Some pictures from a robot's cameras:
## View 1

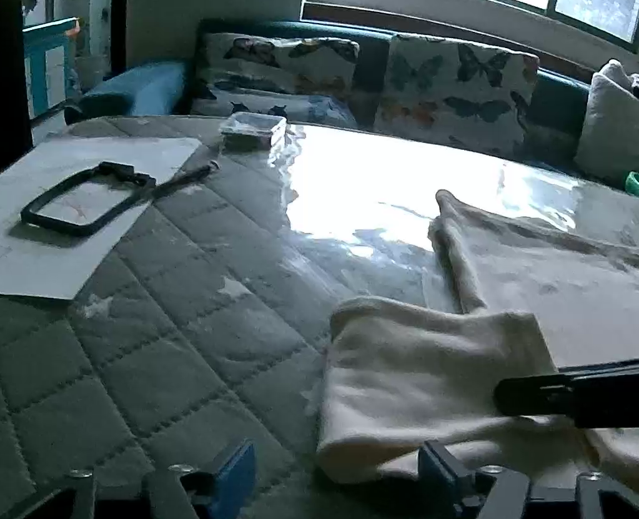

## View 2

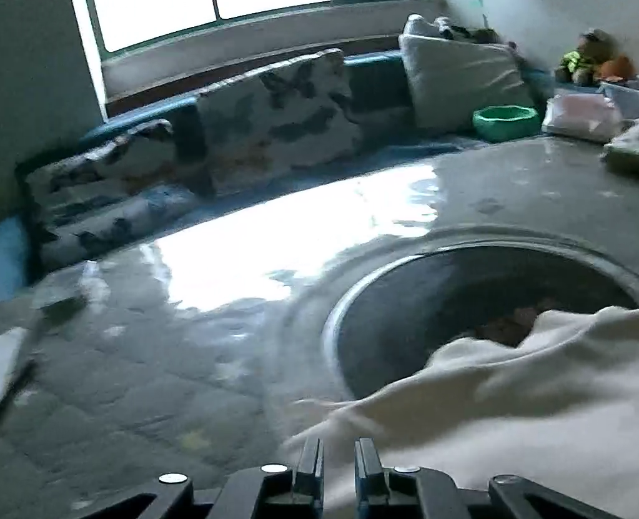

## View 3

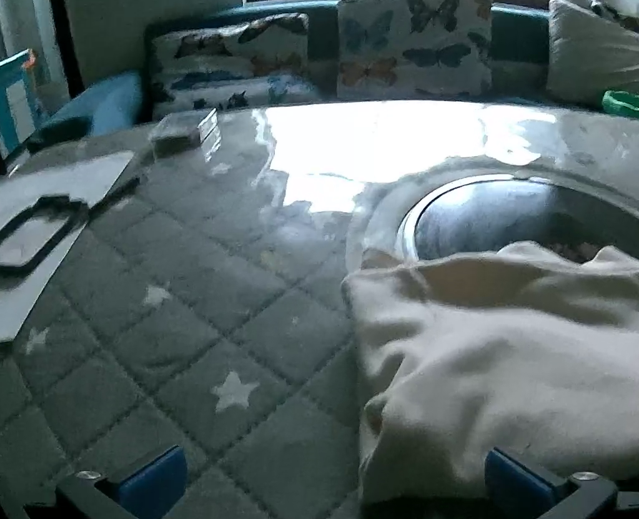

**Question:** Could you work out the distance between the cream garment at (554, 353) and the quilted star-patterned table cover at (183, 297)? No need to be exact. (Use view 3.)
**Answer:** roughly 210mm

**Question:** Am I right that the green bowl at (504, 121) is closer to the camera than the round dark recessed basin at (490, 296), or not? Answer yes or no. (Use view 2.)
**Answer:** no

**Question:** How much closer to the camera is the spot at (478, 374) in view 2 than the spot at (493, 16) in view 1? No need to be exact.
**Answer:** 1964mm

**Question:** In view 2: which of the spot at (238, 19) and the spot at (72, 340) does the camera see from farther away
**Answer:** the spot at (238, 19)

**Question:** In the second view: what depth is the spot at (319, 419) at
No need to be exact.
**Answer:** roughly 241mm

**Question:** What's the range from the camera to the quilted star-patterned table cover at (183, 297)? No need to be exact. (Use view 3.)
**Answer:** roughly 276mm

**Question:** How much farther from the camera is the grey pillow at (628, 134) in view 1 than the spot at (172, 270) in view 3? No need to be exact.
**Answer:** 1344mm

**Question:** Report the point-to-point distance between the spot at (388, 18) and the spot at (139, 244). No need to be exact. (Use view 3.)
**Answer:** roughly 1600mm

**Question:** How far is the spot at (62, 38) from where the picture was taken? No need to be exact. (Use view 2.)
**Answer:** roughly 1509mm

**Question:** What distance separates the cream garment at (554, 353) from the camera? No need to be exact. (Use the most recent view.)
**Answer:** roughly 188mm

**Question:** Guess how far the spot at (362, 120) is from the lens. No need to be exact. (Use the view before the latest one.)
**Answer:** roughly 1840mm

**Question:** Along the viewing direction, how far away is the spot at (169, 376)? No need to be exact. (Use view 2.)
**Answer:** roughly 298mm

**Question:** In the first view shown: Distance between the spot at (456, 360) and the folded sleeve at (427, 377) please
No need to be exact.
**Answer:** roughly 18mm

